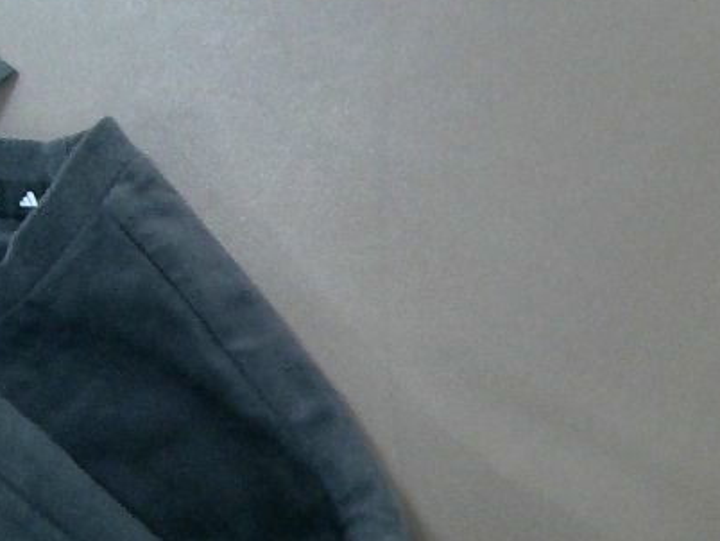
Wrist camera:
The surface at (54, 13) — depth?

About 0.264 m.

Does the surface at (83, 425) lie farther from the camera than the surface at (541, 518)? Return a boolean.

true

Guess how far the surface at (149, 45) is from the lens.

The surface at (149, 45) sits about 0.251 m away.

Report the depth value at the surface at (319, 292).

The surface at (319, 292) sits about 0.216 m away.

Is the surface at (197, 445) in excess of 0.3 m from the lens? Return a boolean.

false

